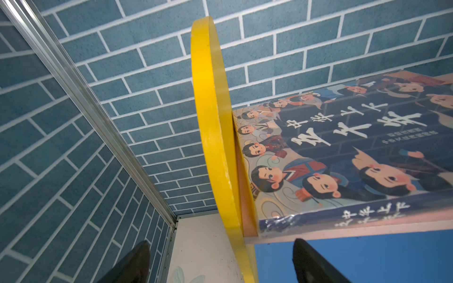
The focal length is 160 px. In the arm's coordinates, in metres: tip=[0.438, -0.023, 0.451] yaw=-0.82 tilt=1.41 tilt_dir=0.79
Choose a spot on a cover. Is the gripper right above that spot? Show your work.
Cover: at (348, 148)
Where the gripper would land: (220, 251)
Error right in the image ≈ 0.112 m
Error up in the image ≈ 0.065 m
Image right, in the arm's axes = (cos(yaw), sin(yaw)) = (cos(-0.82), sin(-0.82)) = (0.682, -0.731)
Image up, in the arm's axes = (-sin(yaw), cos(yaw)) = (0.731, 0.682)
Move = error right × image right + error up × image up = 0.112 × (0.682, -0.731) + 0.065 × (0.731, 0.682) = (0.124, -0.038) m
New position = tip + move = (0.438, -0.023) + (0.124, -0.038) = (0.562, -0.061) m
Distance to move = √(0.124² + (-0.038)²) = 0.130 m
Lined up (within 0.02 m)? 0.130 ≥ 0.02, so no
